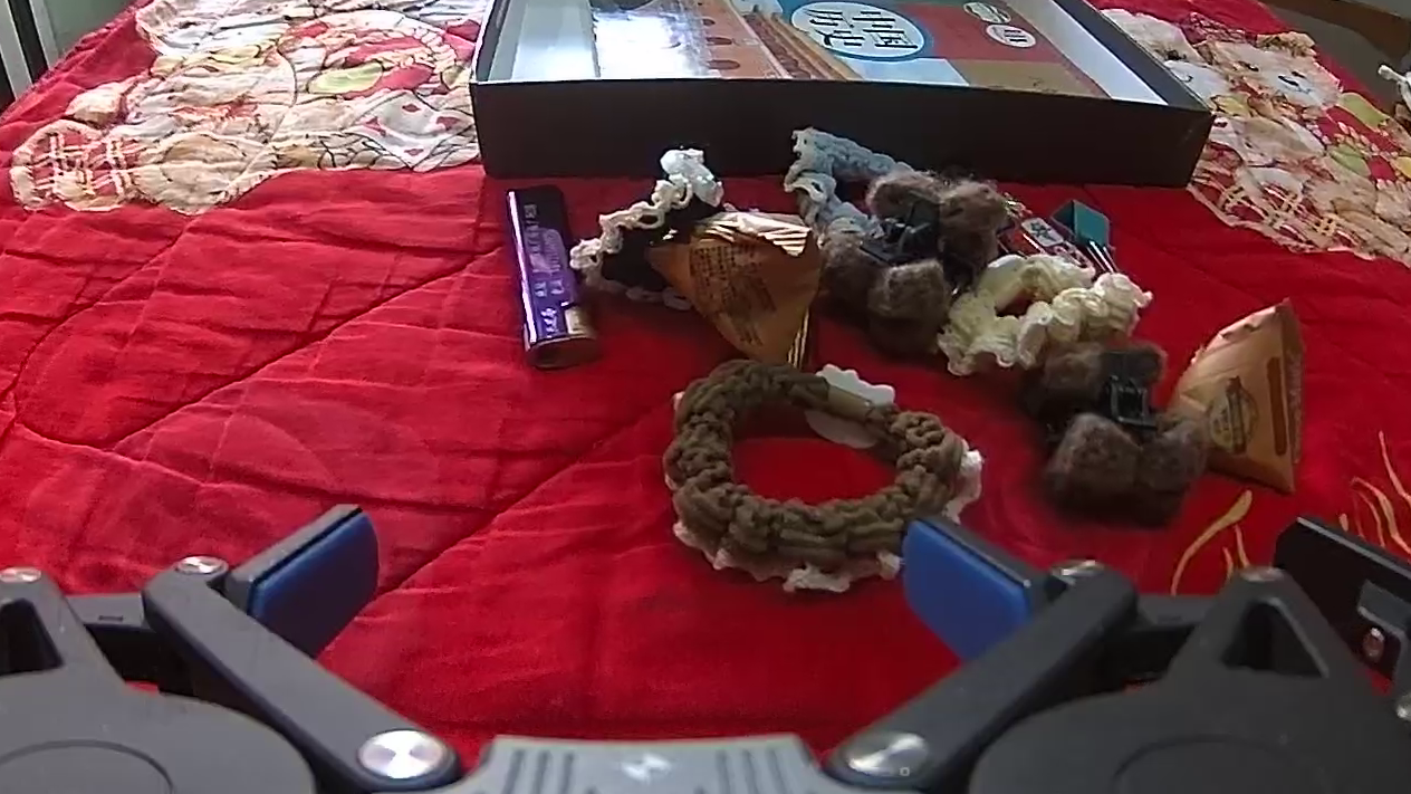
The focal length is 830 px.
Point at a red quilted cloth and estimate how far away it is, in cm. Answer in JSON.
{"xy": [114, 394], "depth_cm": 22.6}
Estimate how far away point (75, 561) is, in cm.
17.8
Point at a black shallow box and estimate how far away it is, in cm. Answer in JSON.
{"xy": [548, 107], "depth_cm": 29.5}
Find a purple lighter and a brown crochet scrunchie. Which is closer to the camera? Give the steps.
Purple lighter: pixel (555, 324), depth ≈ 24.0 cm
Brown crochet scrunchie: pixel (722, 515), depth ≈ 18.0 cm
Compare the depths: 18.0 < 24.0
Closer to the camera: brown crochet scrunchie
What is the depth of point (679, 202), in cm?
23.0
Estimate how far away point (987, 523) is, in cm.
19.7
